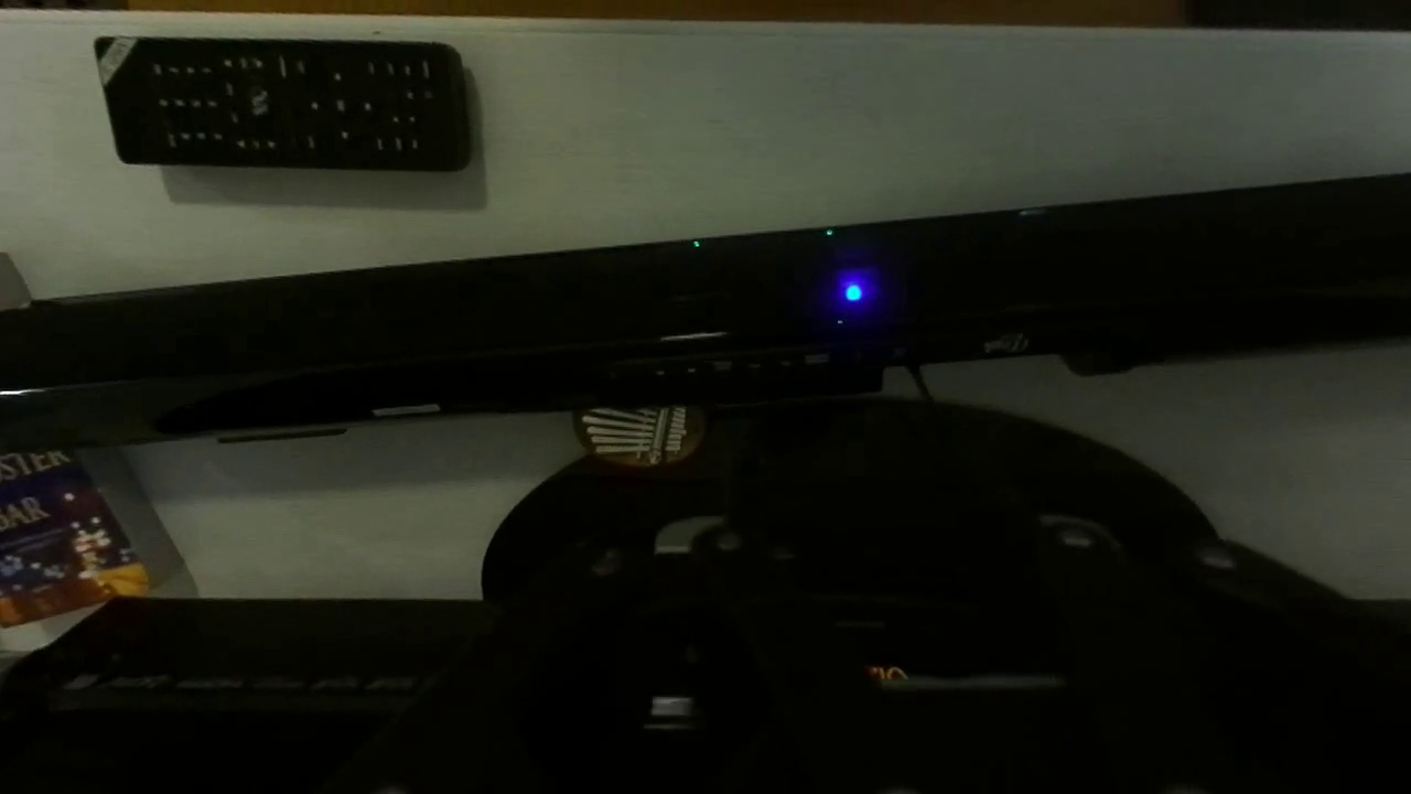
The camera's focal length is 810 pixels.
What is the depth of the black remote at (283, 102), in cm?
36.2
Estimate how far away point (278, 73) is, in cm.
36.1
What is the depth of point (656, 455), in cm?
40.8
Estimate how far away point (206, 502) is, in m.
0.463
